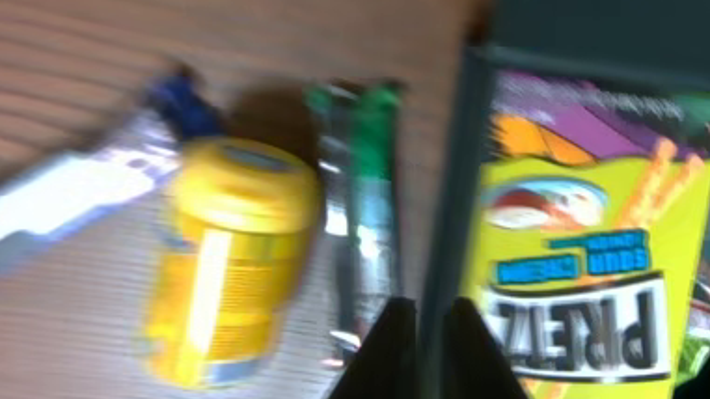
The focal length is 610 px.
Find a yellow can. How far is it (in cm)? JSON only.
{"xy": [245, 185], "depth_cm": 22.9}
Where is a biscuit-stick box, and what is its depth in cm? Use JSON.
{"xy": [597, 172], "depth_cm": 20.4}
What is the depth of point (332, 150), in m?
0.260
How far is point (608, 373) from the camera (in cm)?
21.1
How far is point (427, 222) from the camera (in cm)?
28.8
